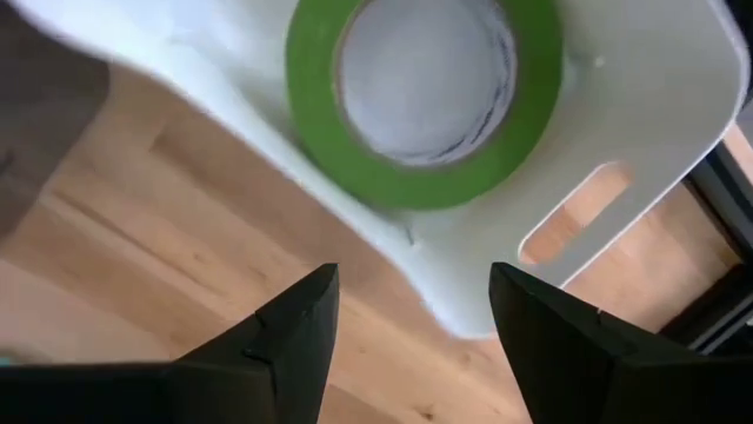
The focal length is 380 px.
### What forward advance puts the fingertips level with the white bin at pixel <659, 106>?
Around 6.1 centimetres forward.

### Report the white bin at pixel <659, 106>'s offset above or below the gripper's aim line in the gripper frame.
In the gripper frame, the vertical correction needed to align with the white bin at pixel <659, 106> is 4.2 centimetres up.

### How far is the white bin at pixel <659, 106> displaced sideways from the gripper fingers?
Roughly 10.0 centimetres to the right for the white bin at pixel <659, 106>.

